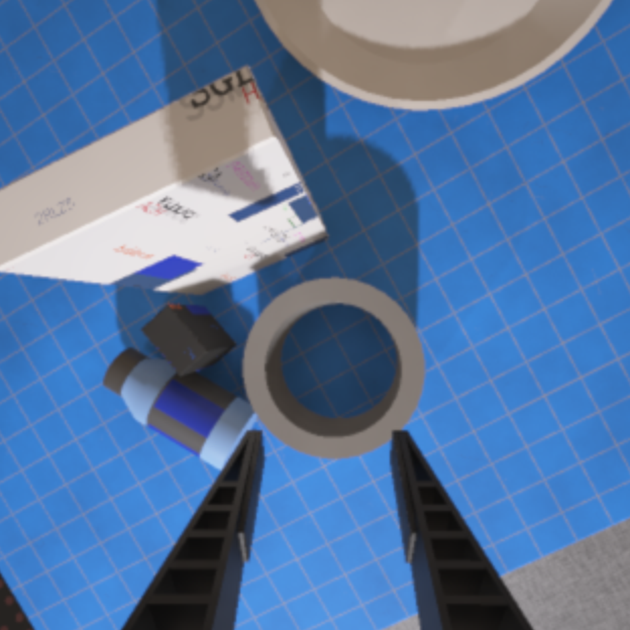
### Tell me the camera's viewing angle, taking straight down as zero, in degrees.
7

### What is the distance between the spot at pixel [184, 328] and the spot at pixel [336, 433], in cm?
10.3

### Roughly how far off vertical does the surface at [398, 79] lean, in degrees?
57

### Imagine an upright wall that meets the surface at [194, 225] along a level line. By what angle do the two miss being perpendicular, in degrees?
90

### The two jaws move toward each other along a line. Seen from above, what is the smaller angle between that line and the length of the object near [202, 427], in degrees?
30

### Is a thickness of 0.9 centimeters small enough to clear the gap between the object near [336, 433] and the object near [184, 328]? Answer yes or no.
Yes

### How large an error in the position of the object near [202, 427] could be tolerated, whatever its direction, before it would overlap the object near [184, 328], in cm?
0.5

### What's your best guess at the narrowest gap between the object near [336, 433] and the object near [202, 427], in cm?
0.7

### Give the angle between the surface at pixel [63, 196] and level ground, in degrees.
0

